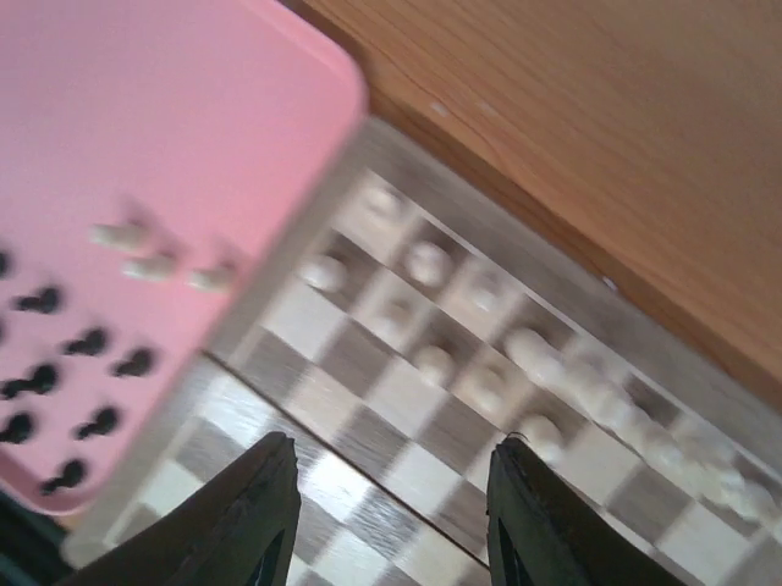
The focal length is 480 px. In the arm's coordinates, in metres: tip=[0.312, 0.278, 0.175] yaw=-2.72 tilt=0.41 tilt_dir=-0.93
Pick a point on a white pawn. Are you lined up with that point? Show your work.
White pawn: at (324, 274)
Where the gripper would land: (425, 350)
Offset right in the picture ≈ -0.049 m
Offset up in the picture ≈ 0.036 m
Picture right, in the arm's axes = (cos(yaw), sin(yaw)) = (cos(-2.72), sin(-2.72)) = (-0.912, -0.409)
Picture up, in the arm's axes = (-sin(yaw), cos(yaw)) = (0.409, -0.912)
Move = offset right × picture right + offset up × picture up = -0.049 × (-0.912, -0.409) + 0.036 × (0.409, -0.912) = (0.059, -0.013) m
Goal = tip + move = (0.312, 0.278) + (0.059, -0.013) = (0.371, 0.265) m
Distance to move = √(0.059² + (-0.013)²) = 0.060 m
Lined up (within 0.02 m)? 0.060 ≥ 0.02, so no
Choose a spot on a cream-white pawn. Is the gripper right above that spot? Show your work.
Cream-white pawn: at (433, 360)
Where the gripper would land: (425, 350)
Offset right in the picture ≈ 0.004 m
Offset up in the picture ≈ -0.005 m
Picture right, in the arm's axes = (cos(yaw), sin(yaw)) = (cos(-2.72), sin(-2.72)) = (-0.912, -0.409)
Picture up, in the arm's axes = (-sin(yaw), cos(yaw)) = (0.409, -0.912)
Move = offset right × picture right + offset up × picture up = 0.004 × (-0.912, -0.409) + (-0.005) × (0.409, -0.912) = (-0.006, 0.003) m
Goal = tip + move = (0.312, 0.278) + (-0.006, 0.003) = (0.306, 0.281) m
Distance to move = √((-0.006)² + 0.003²) = 0.007 m
Lined up (within 0.02 m)? 0.007 < 0.02, so yes
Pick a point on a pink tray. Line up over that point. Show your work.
Pink tray: at (191, 119)
Where the gripper would land: (425, 350)
Offset right in the picture ≈ -0.127 m
Offset up in the picture ≈ 0.120 m
Picture right, in the arm's axes = (cos(yaw), sin(yaw)) = (cos(-2.72), sin(-2.72)) = (-0.912, -0.409)
Picture up, in the arm's axes = (-sin(yaw), cos(yaw)) = (0.409, -0.912)
Move = offset right × picture right + offset up × picture up = -0.127 × (-0.912, -0.409) + 0.120 × (0.409, -0.912) = (0.165, -0.057) m
Goal = tip + move = (0.312, 0.278) + (0.165, -0.057) = (0.477, 0.221) m
Distance to move = √(0.165² + (-0.057)²) = 0.175 m
Already lined up (within 0.02 m)? 0.175 ≥ 0.02, so no
